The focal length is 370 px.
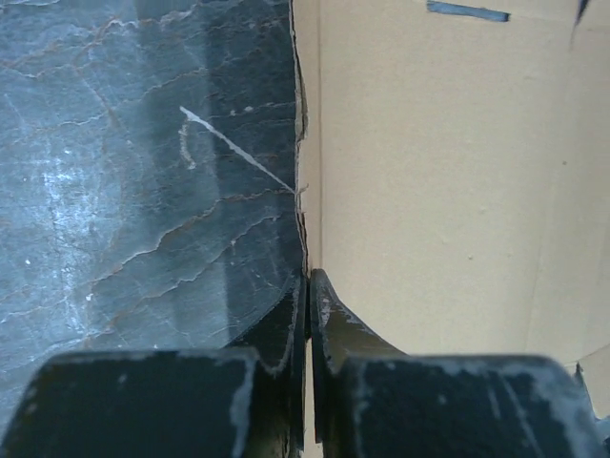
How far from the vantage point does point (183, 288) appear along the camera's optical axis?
0.168 meters

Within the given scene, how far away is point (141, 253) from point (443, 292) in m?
0.178

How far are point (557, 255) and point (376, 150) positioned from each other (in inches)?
7.04

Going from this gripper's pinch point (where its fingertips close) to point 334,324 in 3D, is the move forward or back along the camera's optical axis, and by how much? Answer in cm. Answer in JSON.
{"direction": "back", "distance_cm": 5.9}

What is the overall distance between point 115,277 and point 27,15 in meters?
0.098

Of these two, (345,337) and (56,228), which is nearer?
(345,337)

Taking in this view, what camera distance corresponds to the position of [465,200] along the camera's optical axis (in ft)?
0.736

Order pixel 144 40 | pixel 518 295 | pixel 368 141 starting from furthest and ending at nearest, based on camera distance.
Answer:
pixel 518 295 > pixel 368 141 > pixel 144 40

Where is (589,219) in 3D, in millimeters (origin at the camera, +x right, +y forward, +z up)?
(209, 275, 6)

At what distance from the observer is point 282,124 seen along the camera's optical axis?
0.169 metres

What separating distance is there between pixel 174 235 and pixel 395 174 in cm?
11.6

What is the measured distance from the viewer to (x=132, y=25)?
137 mm

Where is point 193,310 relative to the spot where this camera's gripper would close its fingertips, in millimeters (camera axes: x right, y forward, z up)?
(-52, 23, -19)

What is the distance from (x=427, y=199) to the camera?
21.3 centimetres

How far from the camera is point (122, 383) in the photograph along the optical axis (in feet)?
0.108

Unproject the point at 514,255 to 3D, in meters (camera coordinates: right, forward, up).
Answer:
(0.140, 0.254, -0.018)

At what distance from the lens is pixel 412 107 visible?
0.194 m

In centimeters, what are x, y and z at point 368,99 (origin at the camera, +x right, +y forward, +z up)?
(2.8, 18.3, 6.4)

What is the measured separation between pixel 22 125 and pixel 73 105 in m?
0.018

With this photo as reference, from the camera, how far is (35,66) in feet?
0.420

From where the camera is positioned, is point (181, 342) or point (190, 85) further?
point (181, 342)

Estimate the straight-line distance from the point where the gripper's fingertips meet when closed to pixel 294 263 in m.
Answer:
0.040

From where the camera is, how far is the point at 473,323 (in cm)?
25.5

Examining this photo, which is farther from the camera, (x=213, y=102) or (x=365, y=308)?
(x=365, y=308)

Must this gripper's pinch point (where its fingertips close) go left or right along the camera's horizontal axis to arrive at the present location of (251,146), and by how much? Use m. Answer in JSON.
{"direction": "left", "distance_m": 0.024}

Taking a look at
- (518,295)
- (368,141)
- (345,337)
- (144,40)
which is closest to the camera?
(345,337)

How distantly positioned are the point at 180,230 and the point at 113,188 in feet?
0.102
